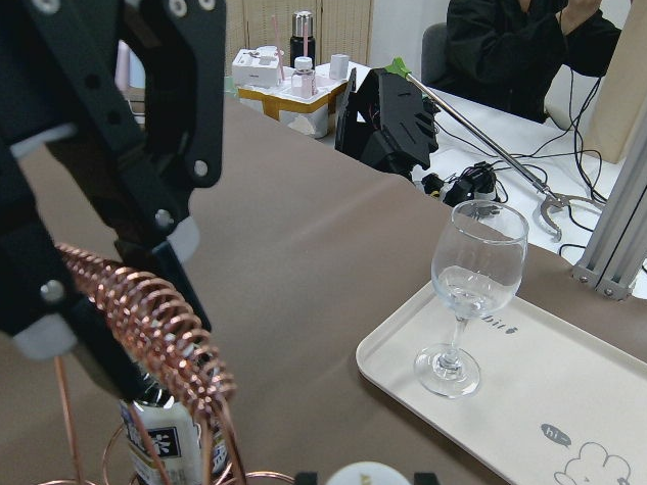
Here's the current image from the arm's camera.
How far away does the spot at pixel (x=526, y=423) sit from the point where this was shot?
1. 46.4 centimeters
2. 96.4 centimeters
1.
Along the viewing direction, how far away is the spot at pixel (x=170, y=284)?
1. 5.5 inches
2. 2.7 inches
1.
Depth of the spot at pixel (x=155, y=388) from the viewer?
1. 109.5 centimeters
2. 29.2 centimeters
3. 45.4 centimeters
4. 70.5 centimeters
2.
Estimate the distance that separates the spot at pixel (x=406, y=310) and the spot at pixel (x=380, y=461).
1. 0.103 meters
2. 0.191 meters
2.
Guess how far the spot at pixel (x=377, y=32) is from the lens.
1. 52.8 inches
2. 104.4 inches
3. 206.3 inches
2.
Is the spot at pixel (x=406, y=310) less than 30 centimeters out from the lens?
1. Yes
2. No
2.
